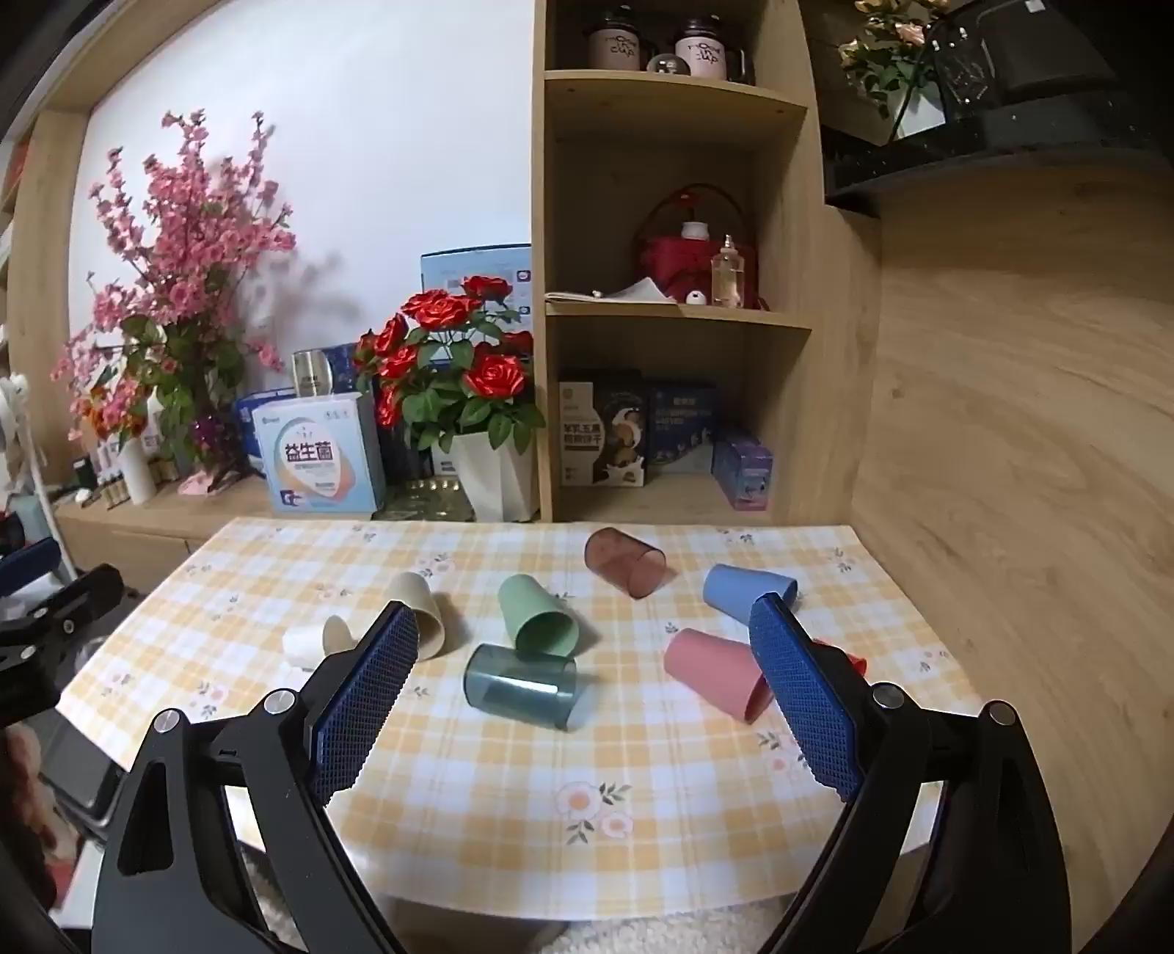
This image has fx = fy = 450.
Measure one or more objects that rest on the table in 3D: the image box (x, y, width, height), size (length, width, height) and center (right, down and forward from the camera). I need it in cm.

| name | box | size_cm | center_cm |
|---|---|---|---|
| dark green transparent cup | [464, 644, 113, 87] | [9.8, 4.6, 6.5] | [-6.0, 20.3, 37.8] |

